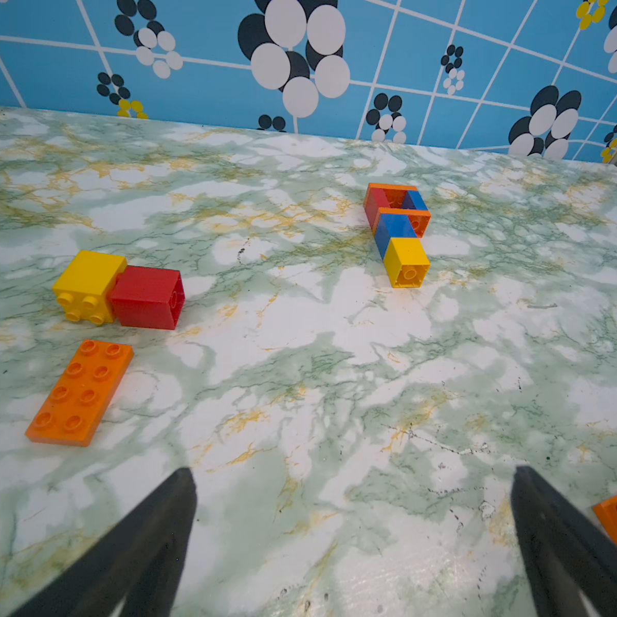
Say right or left: where are the gripper jaws relative to the yellow brick near (88, 285) in the photo?
right

State whether the flat orange plate near (80, 393) appears to the left or right of the gripper in the photo.
left

If the yellow brick near (88, 285) is your reference, is the flat orange plate near (80, 393) up or down in this image?
down

Would the gripper be described as being to the right of the red brick near (149, 297)? (Y/N)
Y

In the picture, does the path from the flat orange plate near (80, 393) to the red brick near (149, 297) go down or up?
up

